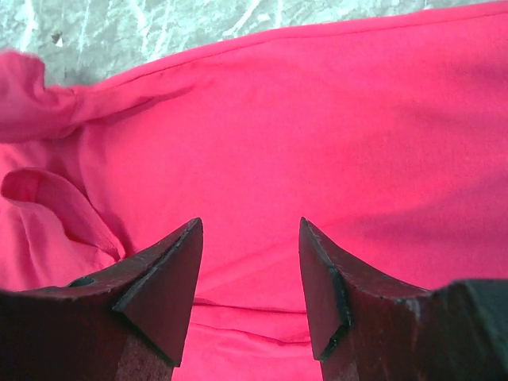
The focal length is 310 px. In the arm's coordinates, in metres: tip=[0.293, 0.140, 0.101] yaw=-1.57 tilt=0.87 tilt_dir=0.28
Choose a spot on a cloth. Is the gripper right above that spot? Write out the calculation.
Cloth: pixel (363, 127)
Where the gripper would land: (292, 208)
Error right in the picture ≈ 0.050 m
Error up in the picture ≈ 0.058 m
Picture right, in the arm's axes = (cos(yaw), sin(yaw)) = (cos(-1.57), sin(-1.57)) = (0.001, -1.000)
Picture up, in the arm's axes = (-sin(yaw), cos(yaw)) = (1.000, 0.001)
Move = error right × picture right + error up × picture up = 0.050 × (0.001, -1.000) + 0.058 × (1.000, 0.001) = (0.058, -0.050) m
New position = tip + move = (0.293, 0.140) + (0.058, -0.050) = (0.351, 0.090) m
Distance to move = √(0.058² + (-0.050)²) = 0.077 m
Lined up (within 0.02 m)? 0.077 ≥ 0.02, so no
